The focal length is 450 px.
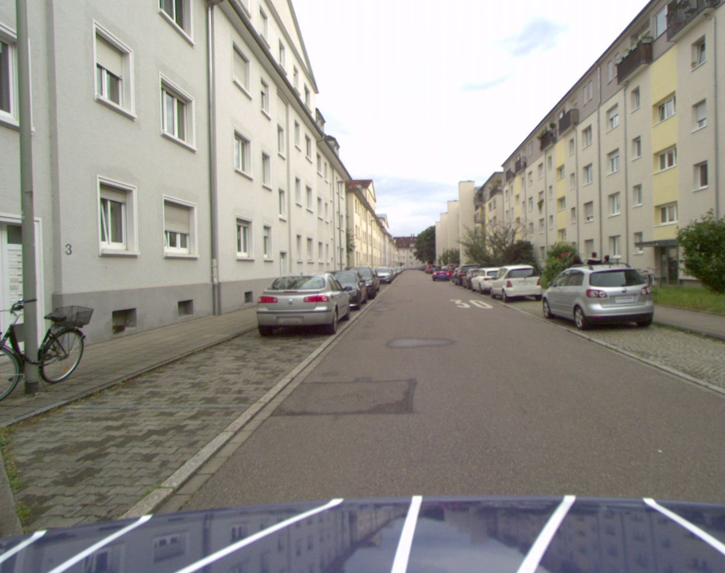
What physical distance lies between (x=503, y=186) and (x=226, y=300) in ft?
197

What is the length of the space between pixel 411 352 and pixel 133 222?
697cm

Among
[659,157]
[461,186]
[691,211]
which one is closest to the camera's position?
[691,211]

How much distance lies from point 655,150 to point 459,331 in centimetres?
1895

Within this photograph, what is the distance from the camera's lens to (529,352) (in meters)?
8.38

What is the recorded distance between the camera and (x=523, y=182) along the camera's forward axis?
4993cm

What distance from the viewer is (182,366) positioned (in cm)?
823

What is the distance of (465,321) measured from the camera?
523 inches

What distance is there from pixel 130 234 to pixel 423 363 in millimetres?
7360

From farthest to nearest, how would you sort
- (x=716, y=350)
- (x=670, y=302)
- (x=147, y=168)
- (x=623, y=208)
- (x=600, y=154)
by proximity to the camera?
1. (x=600, y=154)
2. (x=623, y=208)
3. (x=670, y=302)
4. (x=147, y=168)
5. (x=716, y=350)

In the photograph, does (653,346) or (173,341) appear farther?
(173,341)

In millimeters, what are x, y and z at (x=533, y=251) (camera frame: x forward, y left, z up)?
(43760, -17404, 3464)

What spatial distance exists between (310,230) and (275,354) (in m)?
19.0

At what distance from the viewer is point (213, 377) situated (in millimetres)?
7399

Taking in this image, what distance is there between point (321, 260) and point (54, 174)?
2444cm

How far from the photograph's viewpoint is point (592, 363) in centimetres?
744

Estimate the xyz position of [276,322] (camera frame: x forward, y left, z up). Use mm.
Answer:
(9638, 1702, -737)

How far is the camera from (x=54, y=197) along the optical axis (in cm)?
862

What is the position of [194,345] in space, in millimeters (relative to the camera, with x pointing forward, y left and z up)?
(10005, 3432, -1213)

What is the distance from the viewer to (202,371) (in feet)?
25.6

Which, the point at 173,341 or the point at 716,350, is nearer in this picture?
the point at 716,350

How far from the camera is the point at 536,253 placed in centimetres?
4512

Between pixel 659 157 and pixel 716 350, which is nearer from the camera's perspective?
pixel 716 350
